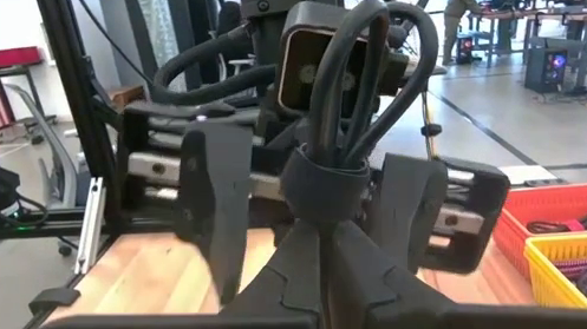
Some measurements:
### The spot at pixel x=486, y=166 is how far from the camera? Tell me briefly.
Around 18.3 cm.

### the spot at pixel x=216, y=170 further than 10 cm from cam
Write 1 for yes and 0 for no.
1

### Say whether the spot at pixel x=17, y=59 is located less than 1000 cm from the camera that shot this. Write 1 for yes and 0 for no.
1

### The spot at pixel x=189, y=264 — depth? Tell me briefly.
54.5 cm or so.

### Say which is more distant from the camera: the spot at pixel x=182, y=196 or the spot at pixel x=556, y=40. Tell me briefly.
The spot at pixel x=556, y=40 lies farther out.

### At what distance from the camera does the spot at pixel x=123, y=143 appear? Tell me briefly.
Looks like 17.5 cm.

